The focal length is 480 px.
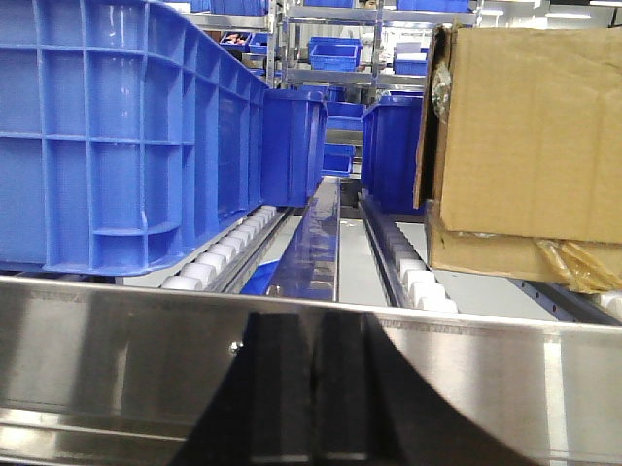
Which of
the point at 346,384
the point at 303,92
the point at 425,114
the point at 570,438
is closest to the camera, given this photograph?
the point at 346,384

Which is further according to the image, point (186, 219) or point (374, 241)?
point (374, 241)

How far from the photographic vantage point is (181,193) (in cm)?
32.3

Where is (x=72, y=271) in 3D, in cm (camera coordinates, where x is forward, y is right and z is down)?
(28.2, -13.9, 3.0)

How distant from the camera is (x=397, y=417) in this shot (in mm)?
72

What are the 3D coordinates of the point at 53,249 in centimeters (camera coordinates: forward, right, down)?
(28.7, -15.2, 1.8)

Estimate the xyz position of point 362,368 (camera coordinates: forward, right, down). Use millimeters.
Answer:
(90, 10, 28)

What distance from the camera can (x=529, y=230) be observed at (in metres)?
0.365

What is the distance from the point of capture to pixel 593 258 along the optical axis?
1.171ft

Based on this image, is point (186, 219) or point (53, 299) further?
point (186, 219)

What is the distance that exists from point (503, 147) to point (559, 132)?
3.9 cm

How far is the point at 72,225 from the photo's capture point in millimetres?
286

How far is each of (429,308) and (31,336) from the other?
0.727 ft

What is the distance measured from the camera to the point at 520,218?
0.364 m

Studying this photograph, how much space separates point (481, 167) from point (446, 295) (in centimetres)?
10.2

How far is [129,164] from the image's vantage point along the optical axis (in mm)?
282

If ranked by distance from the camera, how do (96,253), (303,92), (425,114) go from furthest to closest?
(303,92) → (425,114) → (96,253)

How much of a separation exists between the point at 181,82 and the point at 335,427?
0.278 metres

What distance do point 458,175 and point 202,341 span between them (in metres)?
0.241

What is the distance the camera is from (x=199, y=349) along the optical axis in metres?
0.209

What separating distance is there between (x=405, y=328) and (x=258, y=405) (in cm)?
14.2

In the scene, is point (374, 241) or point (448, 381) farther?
point (374, 241)

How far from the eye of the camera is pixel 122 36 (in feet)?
0.873
